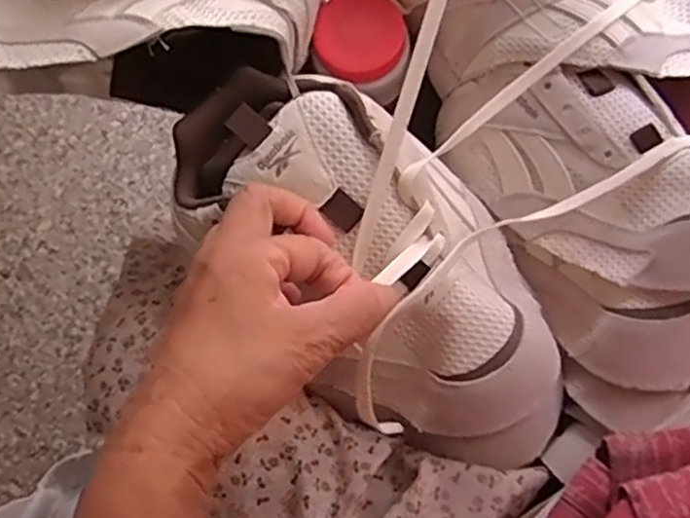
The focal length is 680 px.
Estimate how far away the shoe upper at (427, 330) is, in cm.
36.9
